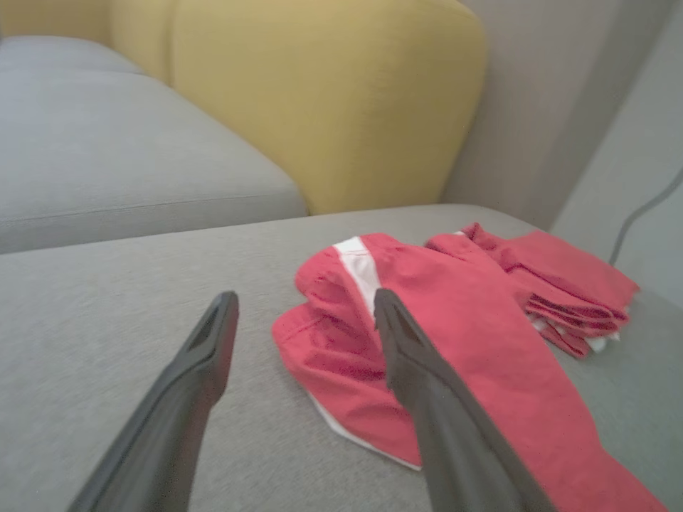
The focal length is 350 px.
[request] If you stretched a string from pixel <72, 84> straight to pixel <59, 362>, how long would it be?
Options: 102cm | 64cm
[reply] 102cm
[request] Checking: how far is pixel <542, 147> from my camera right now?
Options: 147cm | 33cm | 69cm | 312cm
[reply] 69cm
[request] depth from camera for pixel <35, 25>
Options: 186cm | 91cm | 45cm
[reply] 186cm
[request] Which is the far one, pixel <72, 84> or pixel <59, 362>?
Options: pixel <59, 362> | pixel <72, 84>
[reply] pixel <72, 84>
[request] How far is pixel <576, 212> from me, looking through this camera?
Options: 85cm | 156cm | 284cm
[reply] 85cm
